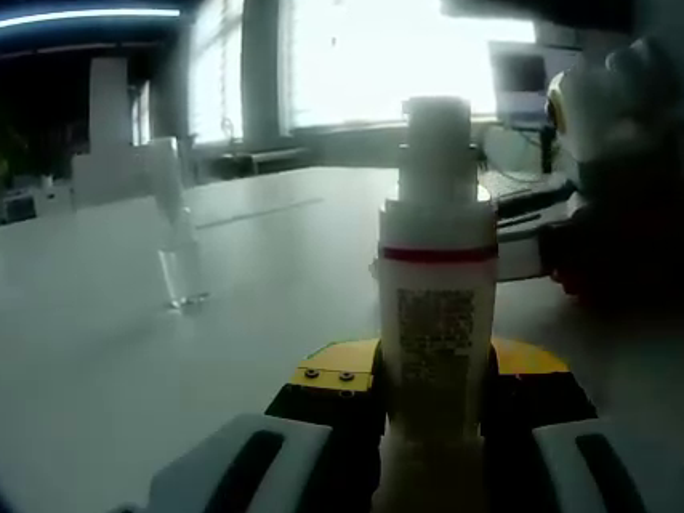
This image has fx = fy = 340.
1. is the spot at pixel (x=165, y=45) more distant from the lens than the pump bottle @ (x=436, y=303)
yes
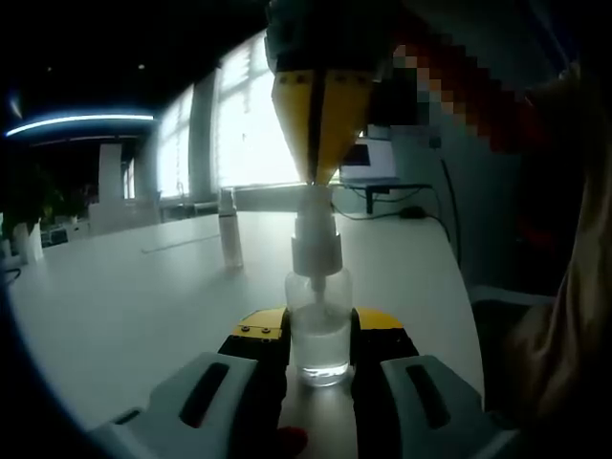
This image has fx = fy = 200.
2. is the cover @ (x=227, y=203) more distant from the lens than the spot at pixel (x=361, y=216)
no
